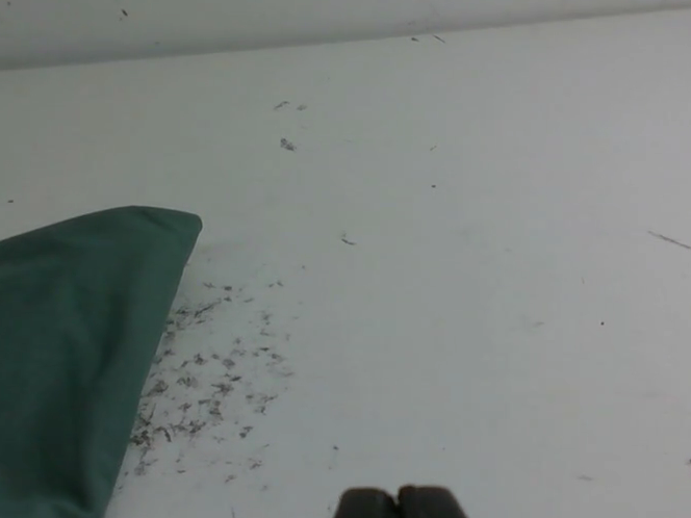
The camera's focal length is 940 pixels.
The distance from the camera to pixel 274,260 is 464 millimetres.
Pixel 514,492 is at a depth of 312 millimetres.
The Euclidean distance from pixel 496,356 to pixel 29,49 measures 537 millimetres.
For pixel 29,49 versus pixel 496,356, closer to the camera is pixel 496,356.
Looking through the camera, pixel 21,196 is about 556 millimetres away.
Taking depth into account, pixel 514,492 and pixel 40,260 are 216 millimetres apart.
